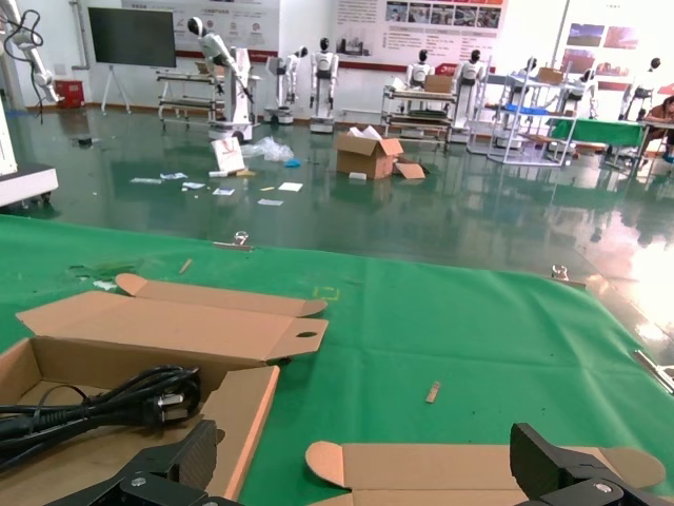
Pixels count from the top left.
nearer the camera? the dark screen seen at column 132, row 36 or the open carton seen at column 368, row 157
The open carton

Guess how far point column 653, row 391 is from the lens. (in metres)
Roughly 0.48 m

Range to point column 471, row 95, in metres?
Roughly 4.52 m

What's the depth of point column 606, row 22 in this frame, in metres?
Roughly 4.24 m

In terms of distance to the camera, which is greater: point column 119, row 83 or point column 263, row 283?
Point column 119, row 83

depth from camera for point column 322, row 41
(in metres)
Roughly 4.81 m

